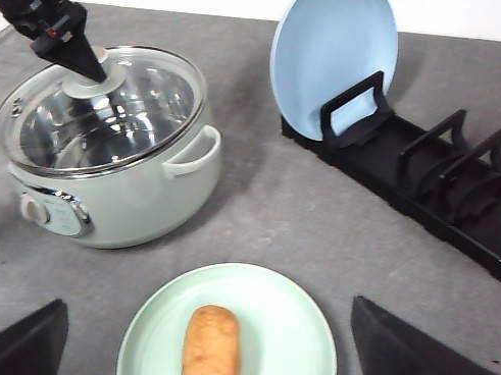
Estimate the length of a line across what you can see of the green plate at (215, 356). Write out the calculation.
Real span ~ 20.0 cm
Edges: (119, 356), (335, 356)
Apparent span = 335 - 119 = 216 px
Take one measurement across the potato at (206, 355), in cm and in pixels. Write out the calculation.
Real span ~ 4.9 cm
Edges: (183, 355), (239, 355)
Apparent span = 239 - 183 = 56 px
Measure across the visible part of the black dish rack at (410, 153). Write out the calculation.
Real span ~ 12.7 cm
Edges: (402, 212), (463, 120)
Apparent span = sqrt((463 - 402)**2 + (212 - 120)**2) = 110 px
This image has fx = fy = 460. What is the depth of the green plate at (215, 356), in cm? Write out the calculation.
Depth = focal length * real span / apparent span = 460 * 20.0 / 216 = 42.6 cm
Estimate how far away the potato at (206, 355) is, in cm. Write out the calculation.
Depth = focal length * real span / apparent span = 460 * 4.9 / 56 = 40.2 cm
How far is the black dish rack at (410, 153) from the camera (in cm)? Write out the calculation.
Depth = focal length * real span / apparent span = 460 * 12.7 / 110 = 53.1 cm
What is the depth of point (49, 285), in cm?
54.0
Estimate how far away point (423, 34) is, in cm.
76.5
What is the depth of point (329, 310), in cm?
46.8
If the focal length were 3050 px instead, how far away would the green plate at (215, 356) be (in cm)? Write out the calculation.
Depth = focal length * real span / apparent span = 3050 * 20.0 / 216 = 282.4 cm
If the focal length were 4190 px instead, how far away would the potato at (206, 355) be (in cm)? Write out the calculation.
Depth = focal length * real span / apparent span = 4190 * 4.9 / 56 = 366.6 cm
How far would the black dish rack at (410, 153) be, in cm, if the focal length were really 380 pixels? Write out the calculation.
Depth = focal length * real span / apparent span = 380 * 12.7 / 110 = 43.9 cm
